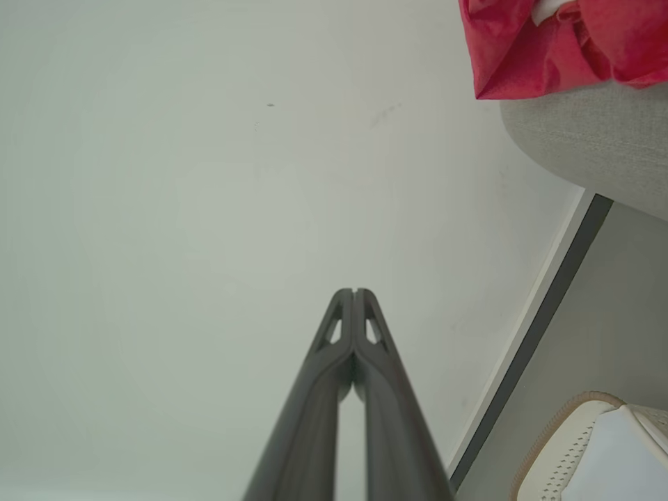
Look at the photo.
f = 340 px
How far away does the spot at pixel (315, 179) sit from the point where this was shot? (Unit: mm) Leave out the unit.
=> 548
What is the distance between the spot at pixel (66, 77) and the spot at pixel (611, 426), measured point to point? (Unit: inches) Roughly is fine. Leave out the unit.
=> 34
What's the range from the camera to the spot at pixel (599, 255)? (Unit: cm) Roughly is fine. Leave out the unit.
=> 57
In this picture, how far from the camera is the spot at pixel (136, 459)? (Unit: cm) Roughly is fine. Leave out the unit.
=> 80
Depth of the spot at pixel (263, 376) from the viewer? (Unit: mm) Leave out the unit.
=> 697
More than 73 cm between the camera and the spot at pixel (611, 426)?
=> No
